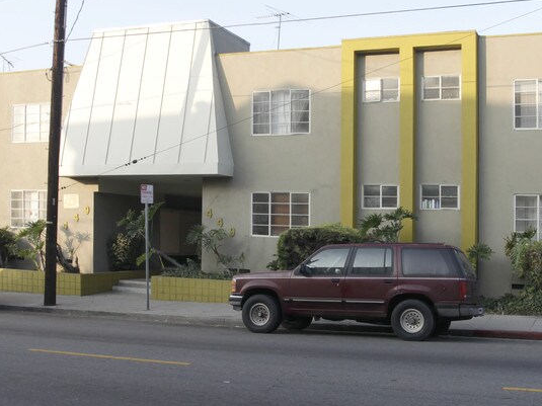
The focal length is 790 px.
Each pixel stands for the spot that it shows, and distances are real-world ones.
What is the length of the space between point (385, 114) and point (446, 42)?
2.34m

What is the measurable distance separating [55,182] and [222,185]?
4.82m

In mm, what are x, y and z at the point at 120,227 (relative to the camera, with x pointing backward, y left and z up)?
(-24288, 4688, -755)

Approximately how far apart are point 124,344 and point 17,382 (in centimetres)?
336

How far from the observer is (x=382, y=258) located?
46.5 feet

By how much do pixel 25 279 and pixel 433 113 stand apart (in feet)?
40.3

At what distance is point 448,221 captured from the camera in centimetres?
1970

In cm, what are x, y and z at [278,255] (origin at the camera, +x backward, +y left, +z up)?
(-1946, -17, -130)

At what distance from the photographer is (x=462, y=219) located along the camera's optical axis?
1944cm

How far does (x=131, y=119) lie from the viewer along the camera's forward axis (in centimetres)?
2211

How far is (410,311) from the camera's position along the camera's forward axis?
13.9 meters

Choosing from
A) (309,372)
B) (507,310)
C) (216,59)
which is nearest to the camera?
(309,372)

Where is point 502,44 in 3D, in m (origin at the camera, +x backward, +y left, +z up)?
(-19.56, -5.72, 3.92)

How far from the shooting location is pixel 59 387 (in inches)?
347

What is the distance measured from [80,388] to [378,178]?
509 inches

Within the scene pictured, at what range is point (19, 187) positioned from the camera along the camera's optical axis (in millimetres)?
24550

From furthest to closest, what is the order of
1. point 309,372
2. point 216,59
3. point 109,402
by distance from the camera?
point 216,59 > point 309,372 > point 109,402

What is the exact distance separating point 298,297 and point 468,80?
26.7ft

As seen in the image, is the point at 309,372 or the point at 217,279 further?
the point at 217,279

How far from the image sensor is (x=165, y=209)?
2817 centimetres

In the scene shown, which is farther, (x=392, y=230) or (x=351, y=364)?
(x=392, y=230)

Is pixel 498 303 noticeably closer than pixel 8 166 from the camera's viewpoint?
Yes

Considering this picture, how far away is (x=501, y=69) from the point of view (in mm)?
19575
